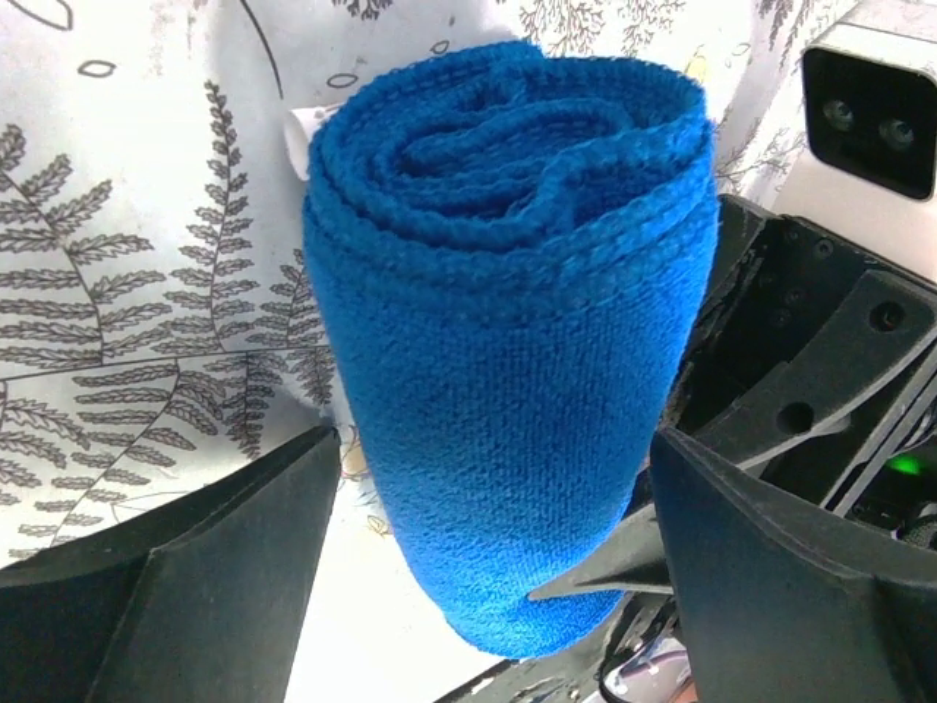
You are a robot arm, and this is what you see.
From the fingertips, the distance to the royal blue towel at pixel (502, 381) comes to 5.3cm.
